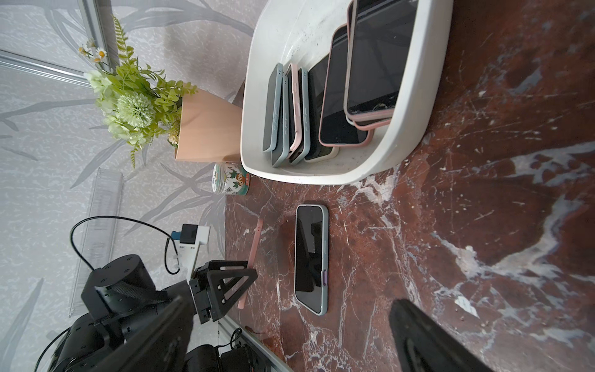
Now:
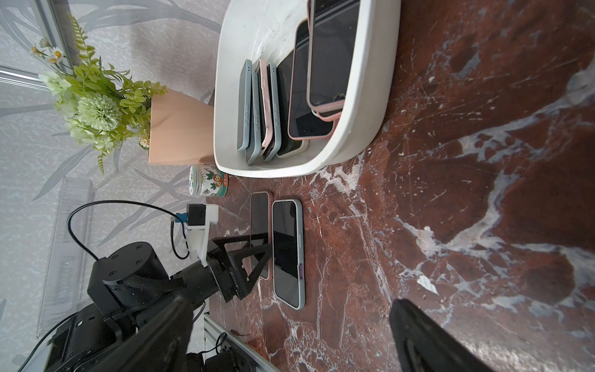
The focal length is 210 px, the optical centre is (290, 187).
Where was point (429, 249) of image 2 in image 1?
[471, 270]
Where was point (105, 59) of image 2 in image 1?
[140, 58]
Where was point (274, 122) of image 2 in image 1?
[304, 127]
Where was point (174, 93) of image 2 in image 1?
[203, 92]
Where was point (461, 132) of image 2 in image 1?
[515, 151]
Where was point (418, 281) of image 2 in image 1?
[456, 301]
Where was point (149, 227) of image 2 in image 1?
[171, 220]
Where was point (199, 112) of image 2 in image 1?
[226, 112]
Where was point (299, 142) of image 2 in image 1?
[329, 148]
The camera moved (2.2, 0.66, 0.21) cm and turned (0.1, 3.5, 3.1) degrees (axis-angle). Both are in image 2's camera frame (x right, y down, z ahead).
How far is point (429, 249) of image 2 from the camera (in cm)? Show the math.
In image 1: (471, 270)
Lens distortion: small
Corrected for the turn = (471, 270) rotated by (-0.1, -3.5, -3.1) degrees = (454, 257)
Parallax in x = 454 − 429 = 25 px
Pixels from centre = 454 − 290 = 164 px
Depth = (focal length × move right − pixels from centre × move ahead) / parallax = (210 × 2.2 − 164 × 0.21) / 25 = (462 − 34.44) / 25 = 427.56 / 25 = 17.1 cm
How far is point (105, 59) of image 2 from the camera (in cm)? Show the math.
In image 1: (140, 58)
Lens distortion: small, but non-square pixels can throw off triangulation
Estimated depth ≈ 61.6 cm
